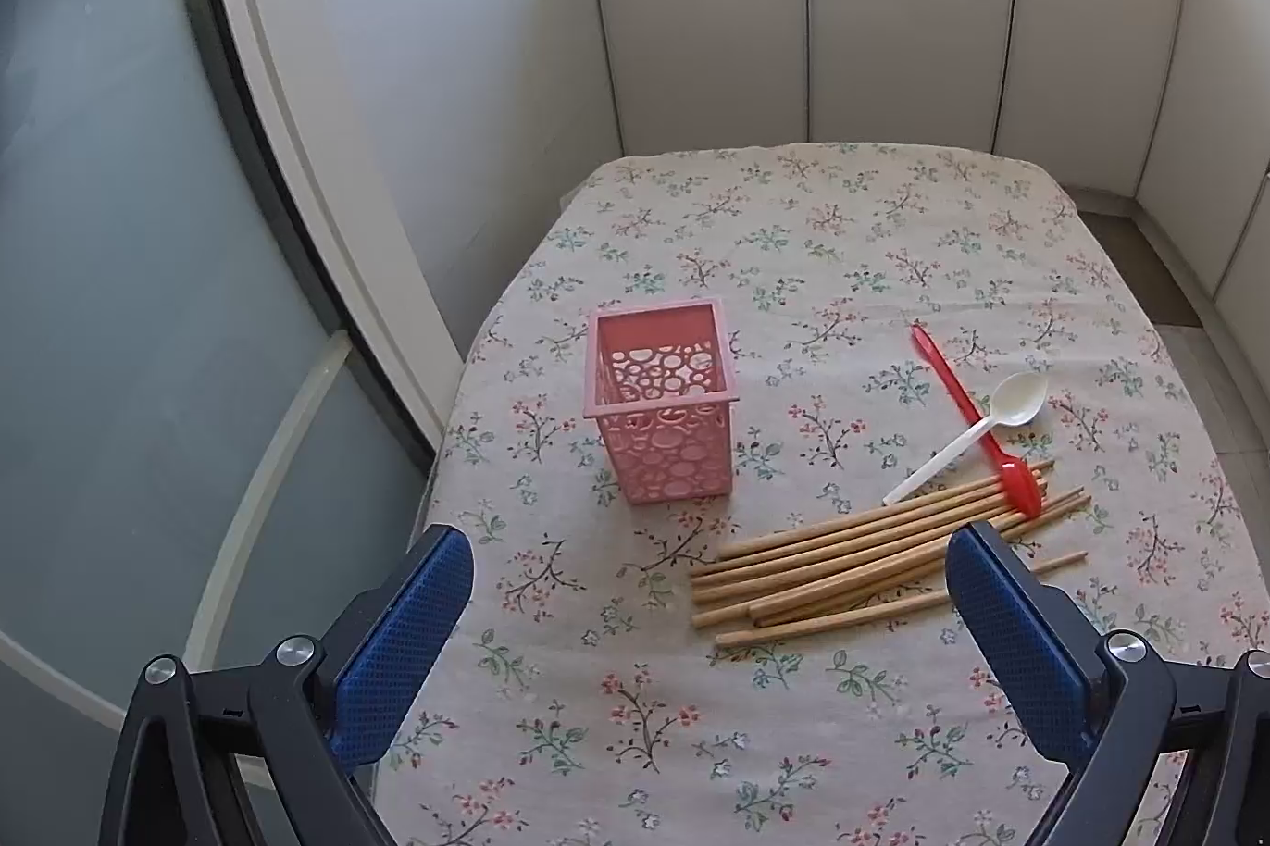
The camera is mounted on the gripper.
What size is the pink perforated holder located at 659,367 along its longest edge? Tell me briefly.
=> Approximately 11.9 cm.
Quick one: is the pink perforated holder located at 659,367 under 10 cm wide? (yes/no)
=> yes
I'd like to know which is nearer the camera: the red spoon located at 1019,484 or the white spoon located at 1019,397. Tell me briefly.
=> The closer one is the red spoon.
